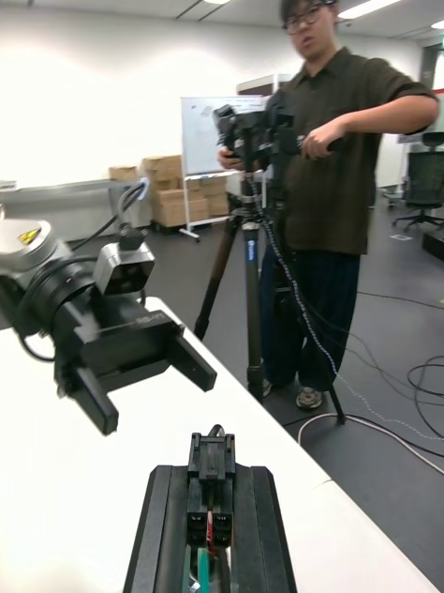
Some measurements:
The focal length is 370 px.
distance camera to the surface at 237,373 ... 86 inches
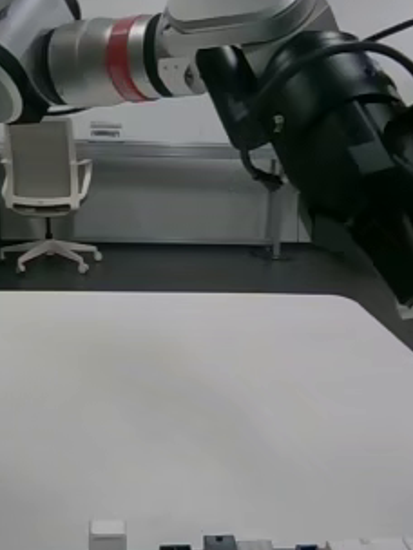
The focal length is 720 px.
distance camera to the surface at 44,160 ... 177 inches
